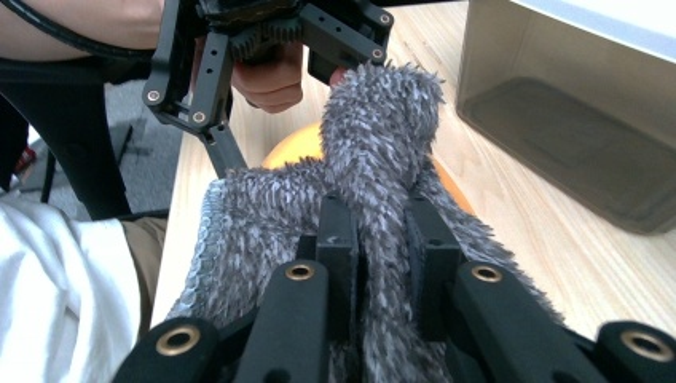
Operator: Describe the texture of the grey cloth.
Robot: Fuzzy and shaggy
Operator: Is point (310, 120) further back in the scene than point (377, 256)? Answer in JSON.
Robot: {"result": true}
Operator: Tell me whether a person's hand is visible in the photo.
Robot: Yes, a person's hand is visible near the top.
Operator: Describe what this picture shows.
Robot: A black gripper holds a fuzzy grey cloth over a light wooden table, with a yellow-orange object behind it, a plastic container to the right and a person's hand near another black gripper device.
